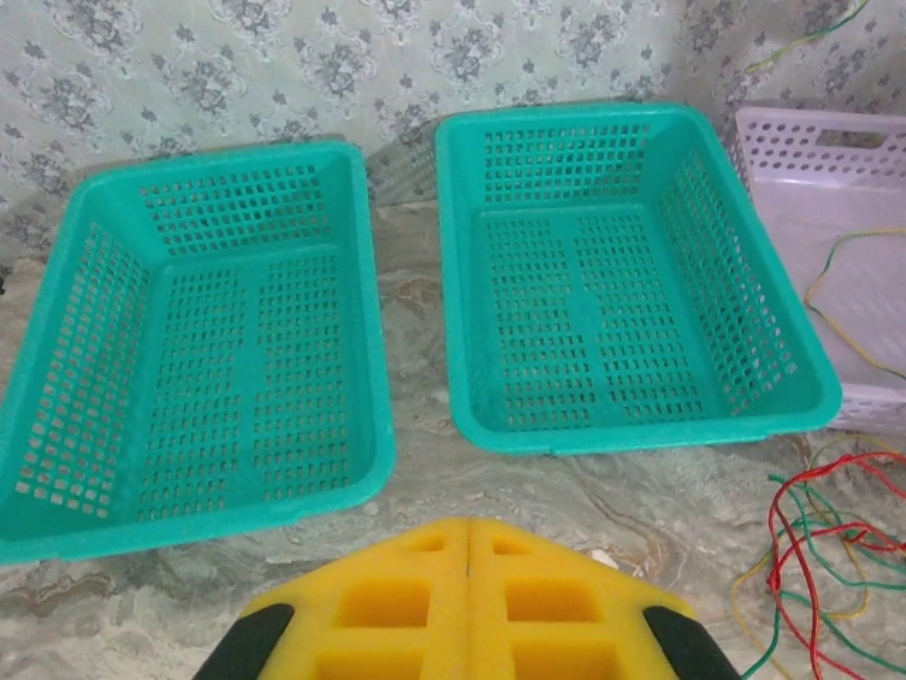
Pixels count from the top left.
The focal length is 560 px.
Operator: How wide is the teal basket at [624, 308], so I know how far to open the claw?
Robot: 25.9 centimetres.
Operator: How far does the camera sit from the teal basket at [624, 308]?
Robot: 53.4 centimetres.
